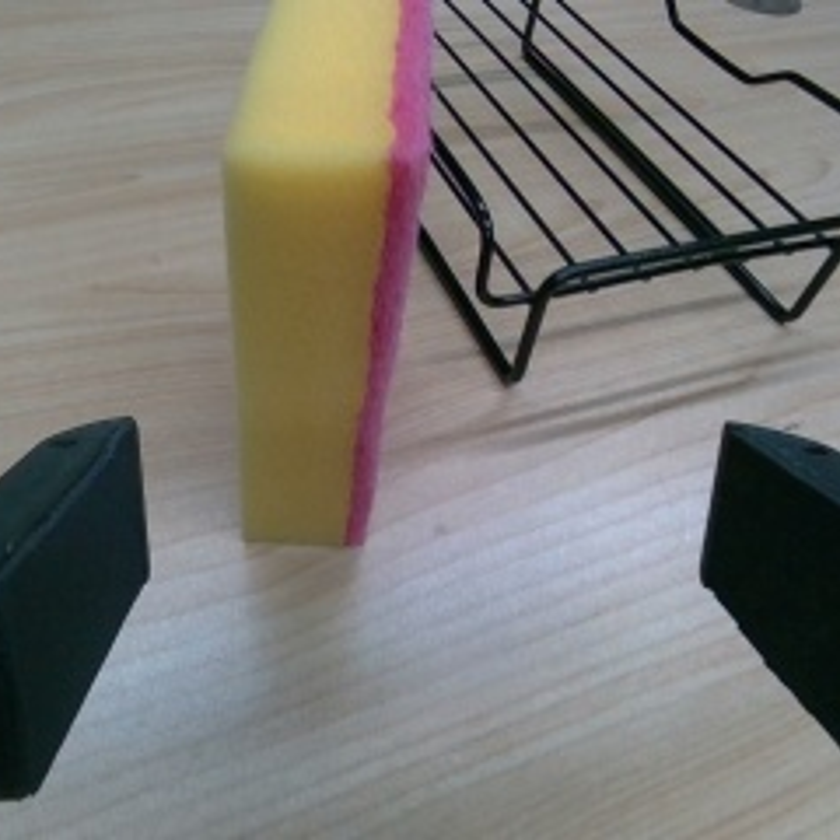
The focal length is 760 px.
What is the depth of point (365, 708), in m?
0.168
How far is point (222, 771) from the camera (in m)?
0.157
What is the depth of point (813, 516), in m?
0.079
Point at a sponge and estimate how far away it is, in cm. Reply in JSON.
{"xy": [330, 131], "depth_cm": 11.1}
